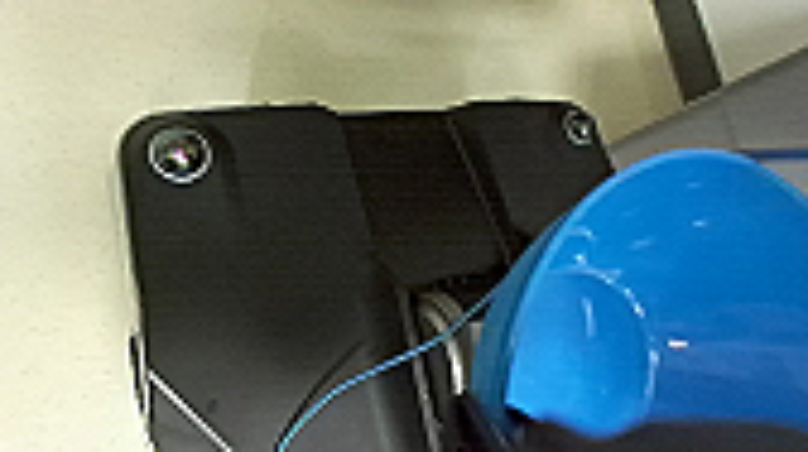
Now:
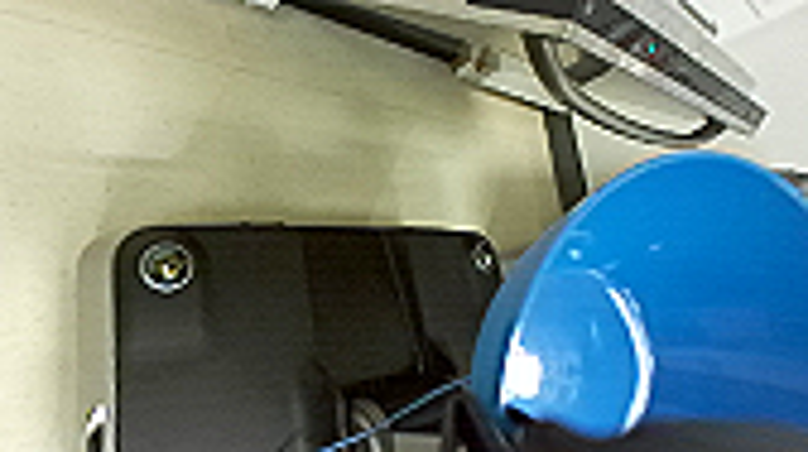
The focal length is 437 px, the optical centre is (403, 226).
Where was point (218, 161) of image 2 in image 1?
[260, 71]
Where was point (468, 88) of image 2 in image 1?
out of view
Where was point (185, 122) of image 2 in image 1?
[219, 33]
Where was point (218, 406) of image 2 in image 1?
[259, 308]
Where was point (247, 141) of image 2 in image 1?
[289, 47]
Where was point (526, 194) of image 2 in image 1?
[633, 76]
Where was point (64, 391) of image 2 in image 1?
[140, 318]
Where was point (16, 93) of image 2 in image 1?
[47, 24]
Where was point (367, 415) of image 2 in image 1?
[439, 310]
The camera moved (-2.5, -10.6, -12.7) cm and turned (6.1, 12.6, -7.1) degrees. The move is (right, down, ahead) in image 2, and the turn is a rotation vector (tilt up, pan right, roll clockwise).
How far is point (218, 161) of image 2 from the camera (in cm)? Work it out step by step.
Match in image 1: (260, 71)
Lens distortion: small
Corrected for the turn = (260, 71) rotated by (-6.1, -12.6, 7.1) degrees = (171, 86)
Shift in y = 86 - 161 = -75 px
Pixels from centre = 86 - 226 = -140 px
Depth = (focal length × move down - pixels from centre × move ahead) / shift = (437 × (-10.6) - (-140) × (-12.7)) / (-75) = (-4632.2 - 1778) / (-75) = -6410.2 / (-75) = 85.5 cm
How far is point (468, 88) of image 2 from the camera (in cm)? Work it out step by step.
Match in image 1: out of view, so can't triangulate
Depth ≈ 140.7 cm
